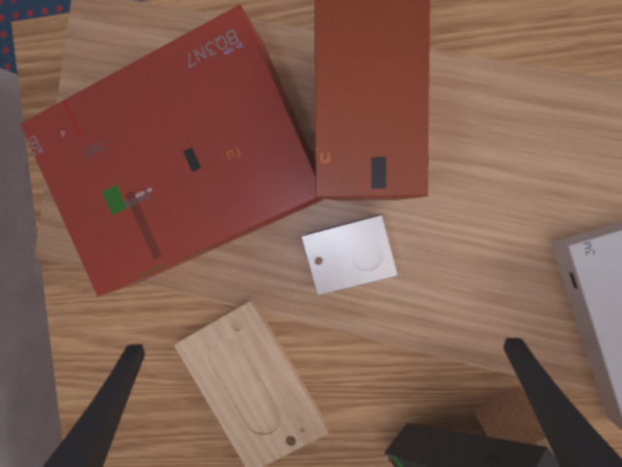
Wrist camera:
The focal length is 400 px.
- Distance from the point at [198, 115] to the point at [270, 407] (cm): 30
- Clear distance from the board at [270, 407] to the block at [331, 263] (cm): 7
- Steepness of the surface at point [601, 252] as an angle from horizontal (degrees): 0
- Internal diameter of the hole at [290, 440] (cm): 1
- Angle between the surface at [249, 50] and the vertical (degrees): 90
